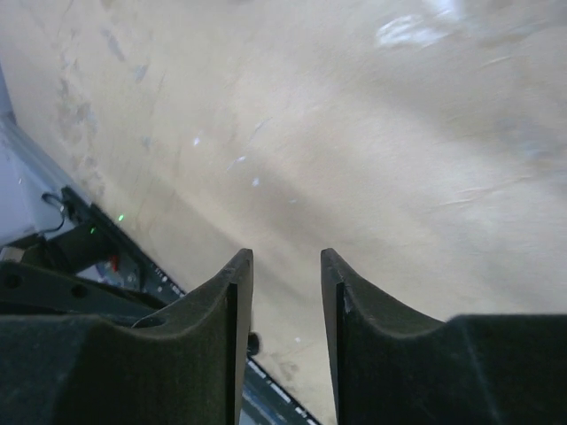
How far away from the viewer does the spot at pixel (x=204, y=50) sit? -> 25.5 cm
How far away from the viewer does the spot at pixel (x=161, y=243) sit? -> 43.4 cm
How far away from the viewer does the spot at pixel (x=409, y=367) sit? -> 5.1 cm
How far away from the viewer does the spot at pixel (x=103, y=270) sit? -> 57.5 cm
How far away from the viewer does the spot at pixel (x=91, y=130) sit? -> 41.9 cm
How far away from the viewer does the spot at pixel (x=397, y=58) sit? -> 17.8 cm
